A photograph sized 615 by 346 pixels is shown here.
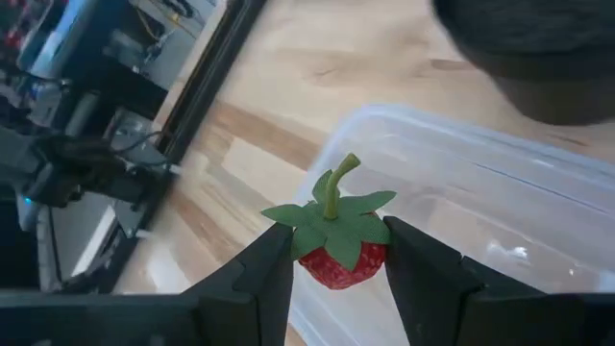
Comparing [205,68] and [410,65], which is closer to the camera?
[410,65]

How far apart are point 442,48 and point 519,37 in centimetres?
13.2

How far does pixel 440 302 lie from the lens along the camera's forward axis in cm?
6.7

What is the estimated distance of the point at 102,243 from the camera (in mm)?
499

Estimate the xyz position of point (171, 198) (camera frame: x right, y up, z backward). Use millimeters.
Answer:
(-198, -35, -452)

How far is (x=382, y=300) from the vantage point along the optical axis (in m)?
0.22

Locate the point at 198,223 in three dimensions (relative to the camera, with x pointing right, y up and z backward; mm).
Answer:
(-137, -61, -389)

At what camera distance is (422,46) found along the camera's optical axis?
0.27m

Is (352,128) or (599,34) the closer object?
(599,34)

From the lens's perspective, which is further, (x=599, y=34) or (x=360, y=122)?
(x=360, y=122)

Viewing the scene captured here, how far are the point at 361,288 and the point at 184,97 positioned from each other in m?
0.42

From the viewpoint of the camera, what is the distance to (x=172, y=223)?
426 mm

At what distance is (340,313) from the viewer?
9.19 inches

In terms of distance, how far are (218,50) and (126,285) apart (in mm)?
378

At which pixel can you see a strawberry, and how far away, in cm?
[336,249], 9.3 cm

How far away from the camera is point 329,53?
345 millimetres

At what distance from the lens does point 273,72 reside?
39.9cm

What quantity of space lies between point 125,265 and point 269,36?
40.0cm
